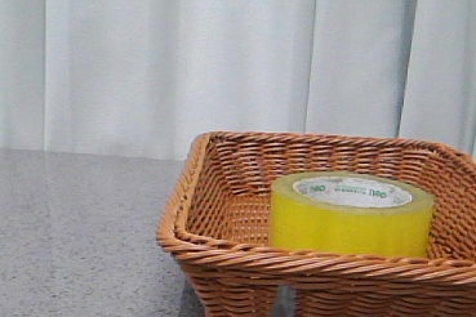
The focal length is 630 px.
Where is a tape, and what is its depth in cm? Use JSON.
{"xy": [341, 211], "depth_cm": 38.7}
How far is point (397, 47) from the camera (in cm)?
75.1
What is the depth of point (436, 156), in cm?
59.7
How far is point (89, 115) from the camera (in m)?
0.767
